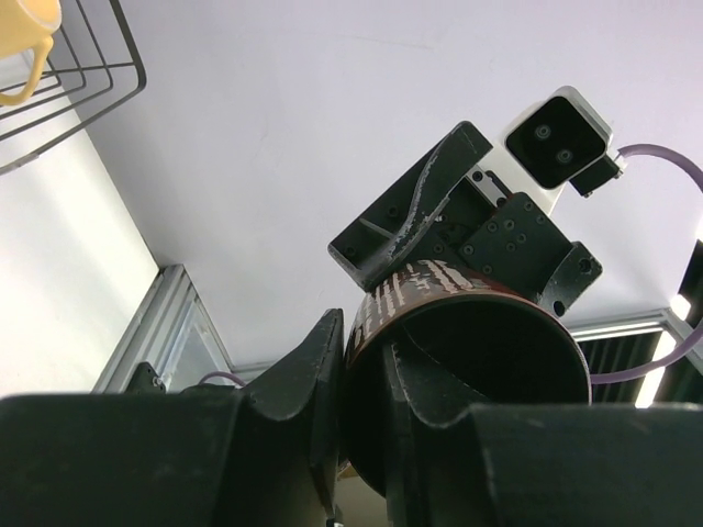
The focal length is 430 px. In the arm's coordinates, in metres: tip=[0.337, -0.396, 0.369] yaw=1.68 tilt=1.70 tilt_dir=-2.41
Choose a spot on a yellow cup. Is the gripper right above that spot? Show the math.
Yellow cup: at (30, 22)
Where the gripper would land: (359, 319)
Error right in the image: about -0.207 m
Error up in the image: about 0.209 m
Image right, in the arm's axes = (cos(yaw), sin(yaw)) = (cos(1.68), sin(1.68)) = (-0.109, 0.994)
Image up, in the arm's axes = (-sin(yaw), cos(yaw)) = (-0.994, -0.109)
Move = error right * image right + error up * image up = -0.207 * (-0.109, 0.994) + 0.209 * (-0.994, -0.109) = (-0.185, -0.229) m
New position = tip + move = (0.337, -0.396) + (-0.185, -0.229) = (0.152, -0.625) m
Distance to move = sqrt((-0.185)^2 + (-0.229)^2) = 0.294 m
Lined up (within 0.02 m)? 0.294 >= 0.02, so no
